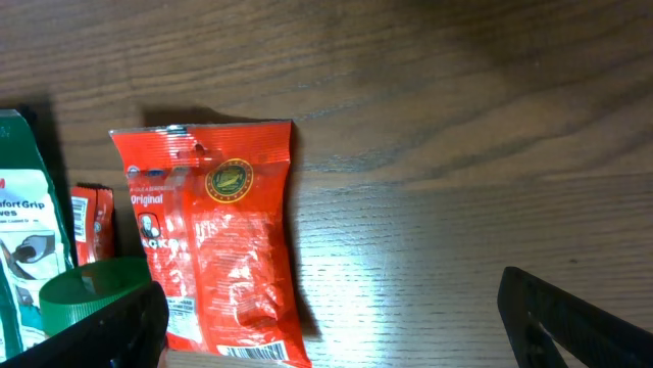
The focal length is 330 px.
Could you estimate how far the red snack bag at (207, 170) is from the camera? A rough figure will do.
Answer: 198 millimetres.
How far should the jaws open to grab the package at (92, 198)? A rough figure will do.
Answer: 28 millimetres.
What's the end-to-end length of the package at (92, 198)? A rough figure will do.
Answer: 56 millimetres.
